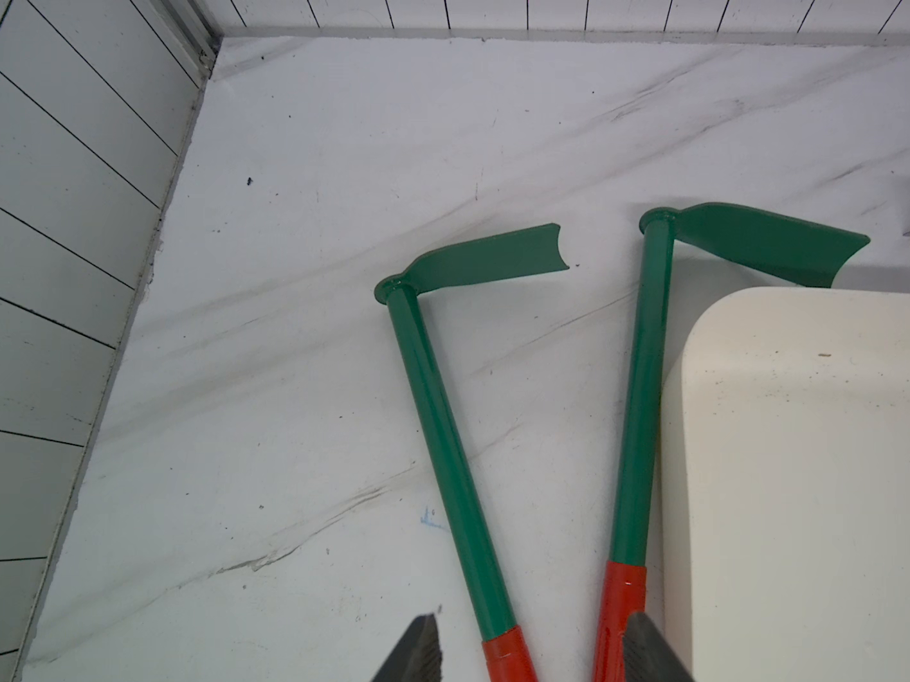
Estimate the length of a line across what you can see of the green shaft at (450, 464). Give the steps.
Physical size ≈ 22.0 cm
Edge pixels: (397, 285), (500, 634)
Size in pixels = √((500 - 397)² + (634 - 285)²) = 364 px
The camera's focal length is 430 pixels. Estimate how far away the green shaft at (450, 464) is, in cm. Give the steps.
Distance from the camera = focal length · physical size / size in pixels = 430 · 22.0 / 364 = 26.0 cm
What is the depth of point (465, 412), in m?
0.30
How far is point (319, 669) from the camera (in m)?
0.26
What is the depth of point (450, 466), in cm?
27.1
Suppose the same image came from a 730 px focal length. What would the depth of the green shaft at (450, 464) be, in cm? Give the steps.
Distance from the camera = focal length · physical size / size in pixels = 730 · 22.0 / 364 = 44.1 cm
